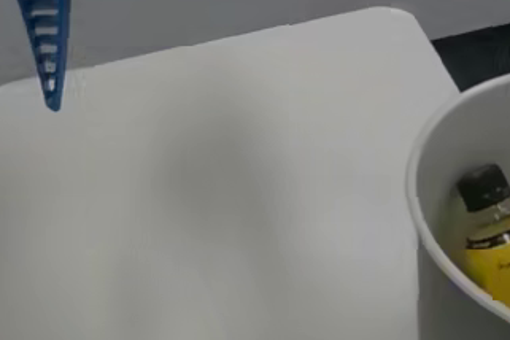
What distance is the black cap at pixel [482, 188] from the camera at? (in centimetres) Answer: It's about 41.7 centimetres away.
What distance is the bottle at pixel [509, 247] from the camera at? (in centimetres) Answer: It's about 40.7 centimetres away.
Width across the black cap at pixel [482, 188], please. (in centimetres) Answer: About 3.0 centimetres across.
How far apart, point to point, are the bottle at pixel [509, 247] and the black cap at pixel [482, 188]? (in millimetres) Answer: They're about 43 millimetres apart.
